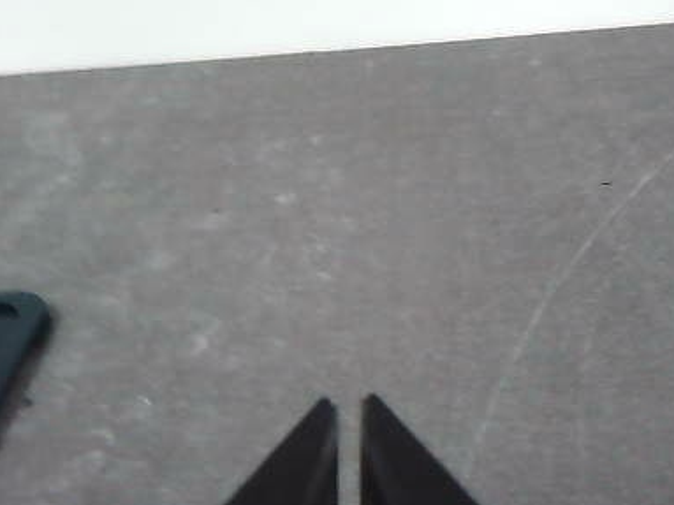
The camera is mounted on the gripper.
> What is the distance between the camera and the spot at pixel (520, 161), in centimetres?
about 49.2 centimetres
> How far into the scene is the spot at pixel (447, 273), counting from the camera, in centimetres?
about 39.2 centimetres
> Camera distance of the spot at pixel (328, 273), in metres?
about 0.401 metres
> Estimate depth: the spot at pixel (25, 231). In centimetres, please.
about 46.6 centimetres
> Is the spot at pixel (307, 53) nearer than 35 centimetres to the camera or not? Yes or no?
no
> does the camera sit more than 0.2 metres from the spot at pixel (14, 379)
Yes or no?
yes
